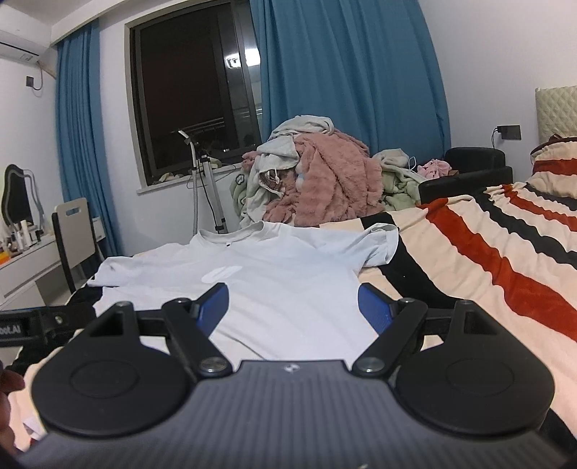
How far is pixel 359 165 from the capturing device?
1269mm

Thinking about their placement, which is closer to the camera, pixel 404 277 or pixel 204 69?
pixel 404 277

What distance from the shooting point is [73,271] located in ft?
4.51

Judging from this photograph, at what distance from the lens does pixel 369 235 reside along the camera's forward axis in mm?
617

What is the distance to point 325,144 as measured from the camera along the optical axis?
1.27 meters

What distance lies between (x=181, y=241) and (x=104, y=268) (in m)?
1.20

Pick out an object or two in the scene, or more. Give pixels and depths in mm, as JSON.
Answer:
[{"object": "striped blanket", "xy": [505, 260], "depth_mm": 411}, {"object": "chair", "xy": [72, 231], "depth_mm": 1086}]

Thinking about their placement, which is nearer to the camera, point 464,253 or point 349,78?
point 464,253

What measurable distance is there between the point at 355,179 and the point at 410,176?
0.35 metres

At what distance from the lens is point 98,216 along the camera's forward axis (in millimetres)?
1607

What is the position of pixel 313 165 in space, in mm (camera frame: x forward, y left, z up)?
(1225, -96, 272)

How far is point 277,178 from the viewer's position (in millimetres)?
1310

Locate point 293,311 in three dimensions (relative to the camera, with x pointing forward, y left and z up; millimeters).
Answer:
(416, -1, -141)

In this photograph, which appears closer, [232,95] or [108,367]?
[108,367]

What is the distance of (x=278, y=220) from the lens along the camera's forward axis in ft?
4.30

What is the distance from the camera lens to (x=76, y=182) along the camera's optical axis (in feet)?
4.97

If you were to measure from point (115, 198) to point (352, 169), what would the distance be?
171.0 centimetres

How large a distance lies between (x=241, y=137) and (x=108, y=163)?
1.07 m
